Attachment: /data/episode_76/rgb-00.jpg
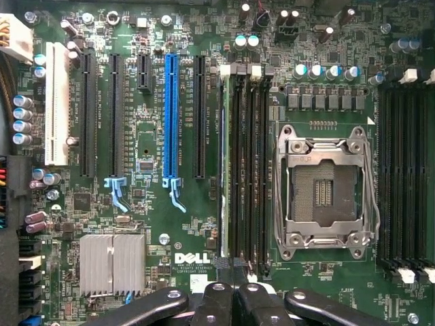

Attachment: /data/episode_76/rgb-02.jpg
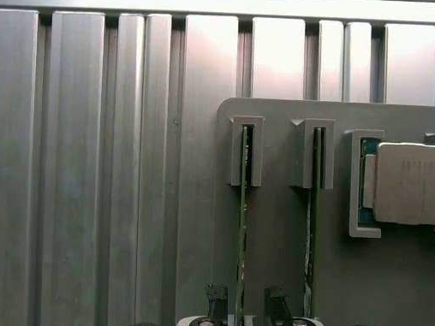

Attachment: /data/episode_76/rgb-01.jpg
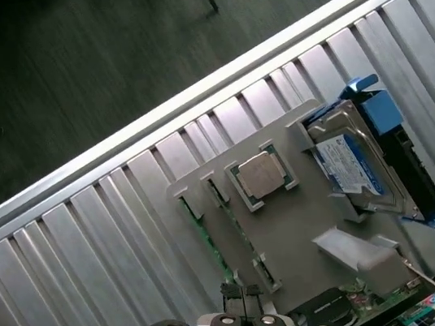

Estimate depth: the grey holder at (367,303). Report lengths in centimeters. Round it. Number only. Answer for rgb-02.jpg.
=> 19
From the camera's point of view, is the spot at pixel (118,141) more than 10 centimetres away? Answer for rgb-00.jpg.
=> Yes
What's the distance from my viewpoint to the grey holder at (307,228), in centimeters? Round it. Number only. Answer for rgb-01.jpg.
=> 36
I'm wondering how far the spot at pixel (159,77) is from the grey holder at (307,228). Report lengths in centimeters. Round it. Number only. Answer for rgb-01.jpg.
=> 102
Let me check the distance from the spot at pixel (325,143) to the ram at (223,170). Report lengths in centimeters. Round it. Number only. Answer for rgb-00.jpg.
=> 8
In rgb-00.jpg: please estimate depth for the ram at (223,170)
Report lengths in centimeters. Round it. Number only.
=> 20
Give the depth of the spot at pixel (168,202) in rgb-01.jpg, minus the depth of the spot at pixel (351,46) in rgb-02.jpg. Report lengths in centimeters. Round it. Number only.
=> 18
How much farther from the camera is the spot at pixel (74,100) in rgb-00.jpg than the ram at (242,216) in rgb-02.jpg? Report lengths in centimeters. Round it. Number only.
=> 3
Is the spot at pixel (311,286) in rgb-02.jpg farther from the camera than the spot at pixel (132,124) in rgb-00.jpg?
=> No
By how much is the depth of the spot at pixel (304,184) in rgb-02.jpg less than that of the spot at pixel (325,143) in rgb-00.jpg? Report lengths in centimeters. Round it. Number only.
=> 4
